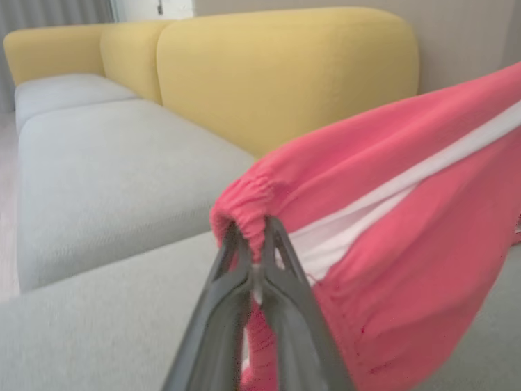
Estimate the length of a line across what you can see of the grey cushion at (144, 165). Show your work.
Real span ≈ 51.9 cm
Edge pixels: (18, 207), (222, 140)
Apparent span = sqrt((222 - 18)^2 + (207 - 140)^2) = 215 px
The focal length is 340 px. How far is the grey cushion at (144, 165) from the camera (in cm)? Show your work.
Depth = focal length * real span / apparent span = 340 * 51.9 / 215 = 82.1 cm
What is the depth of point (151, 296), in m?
0.399
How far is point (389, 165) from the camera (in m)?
0.146
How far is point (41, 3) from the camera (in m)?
2.926
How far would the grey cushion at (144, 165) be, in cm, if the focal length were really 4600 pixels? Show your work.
Depth = focal length * real span / apparent span = 4600 * 51.9 / 215 = 1110.4 cm
